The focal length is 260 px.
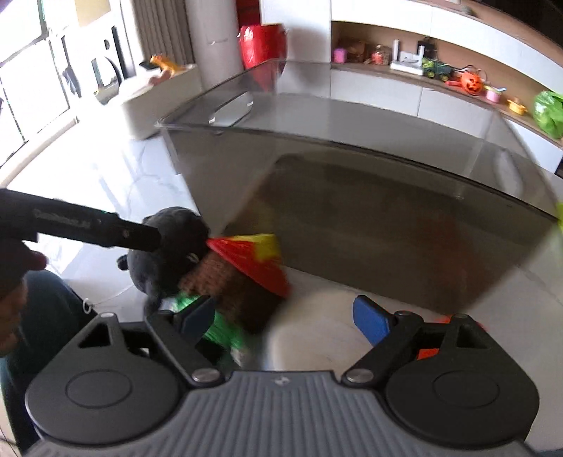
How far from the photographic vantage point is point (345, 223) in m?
0.165

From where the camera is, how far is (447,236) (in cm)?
13.4

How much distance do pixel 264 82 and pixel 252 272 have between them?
24.7cm

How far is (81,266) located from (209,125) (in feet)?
0.786

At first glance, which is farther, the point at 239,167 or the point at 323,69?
the point at 323,69

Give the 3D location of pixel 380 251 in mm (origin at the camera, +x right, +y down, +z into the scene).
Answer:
(66, 9, 170)

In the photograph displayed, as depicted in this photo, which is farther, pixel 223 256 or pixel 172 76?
pixel 172 76

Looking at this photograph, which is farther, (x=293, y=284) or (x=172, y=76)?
(x=172, y=76)

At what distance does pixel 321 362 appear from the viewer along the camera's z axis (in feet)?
0.455

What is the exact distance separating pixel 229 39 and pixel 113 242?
68.33 inches

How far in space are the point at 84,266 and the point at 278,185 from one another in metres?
0.255

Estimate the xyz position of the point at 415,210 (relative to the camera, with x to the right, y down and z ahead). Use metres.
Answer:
(0.074, -0.015, 0.133)

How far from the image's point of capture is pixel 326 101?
0.968ft

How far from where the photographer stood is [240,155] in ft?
0.517

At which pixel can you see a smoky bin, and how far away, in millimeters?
(369, 197), 141 millimeters

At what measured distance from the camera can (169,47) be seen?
1.169 metres

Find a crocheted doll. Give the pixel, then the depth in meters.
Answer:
(243, 281), 0.167 meters

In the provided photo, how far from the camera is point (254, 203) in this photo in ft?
0.615

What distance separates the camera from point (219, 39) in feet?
4.146
